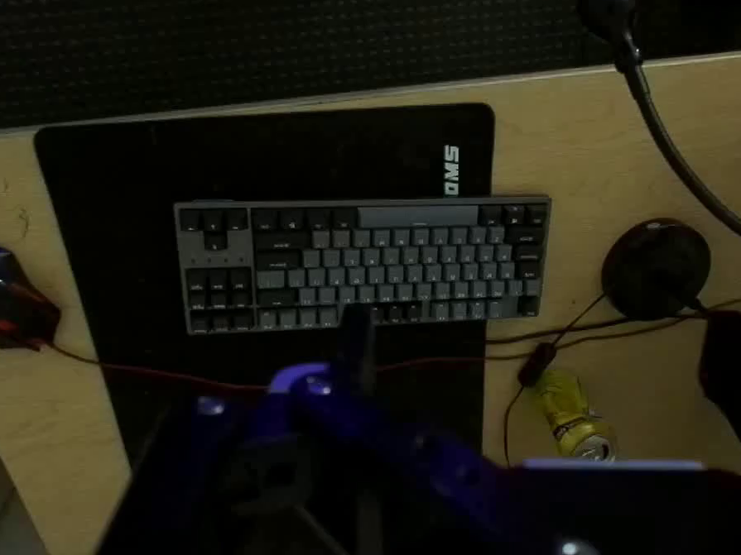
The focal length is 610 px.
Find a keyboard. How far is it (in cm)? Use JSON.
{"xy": [431, 258], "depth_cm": 59.7}
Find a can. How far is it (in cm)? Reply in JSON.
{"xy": [585, 442], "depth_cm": 61.5}
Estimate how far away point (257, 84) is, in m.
1.145
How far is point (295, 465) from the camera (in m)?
0.114
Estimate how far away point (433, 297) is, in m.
0.613
